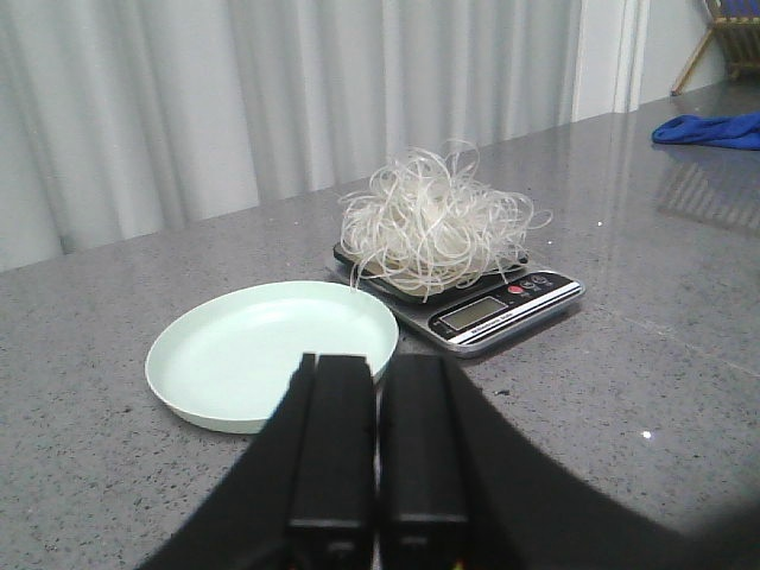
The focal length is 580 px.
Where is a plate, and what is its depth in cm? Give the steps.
Pixel: (222, 362)
Opposite edges: (160, 399), (379, 301)
Span in the image = √((379 - 160)² + (399 - 301)²) = 240 px
Physical span ≈ 17.7 cm
Distance from the camera = focal length · physical span / span in the image = 580 · 17.7 / 240 = 42.8 cm
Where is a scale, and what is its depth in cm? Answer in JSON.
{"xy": [468, 321], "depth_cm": 43.9}
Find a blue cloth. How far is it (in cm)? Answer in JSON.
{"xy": [738, 131], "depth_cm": 89.1}
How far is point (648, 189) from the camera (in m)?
0.750
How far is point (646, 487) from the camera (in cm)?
31.3
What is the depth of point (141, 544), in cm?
30.2
